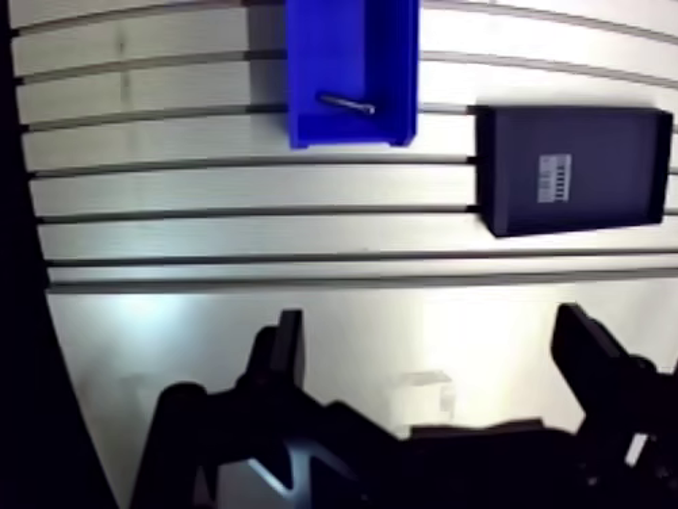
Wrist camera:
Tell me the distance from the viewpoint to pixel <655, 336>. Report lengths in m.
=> 0.582 m
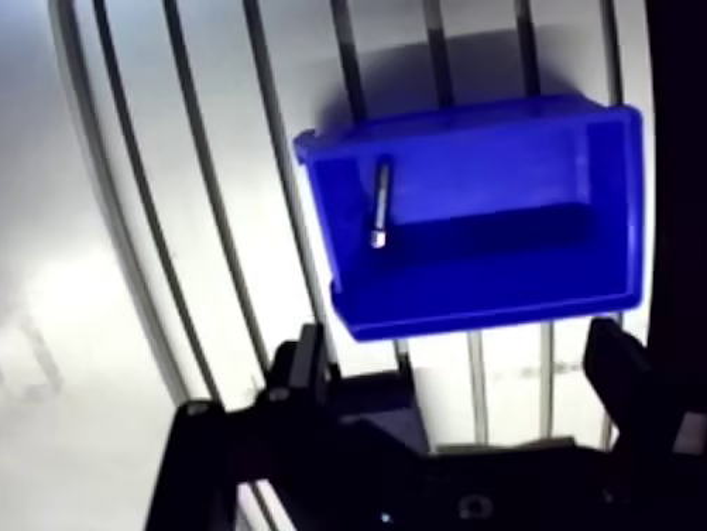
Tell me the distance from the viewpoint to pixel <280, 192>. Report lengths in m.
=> 0.328 m
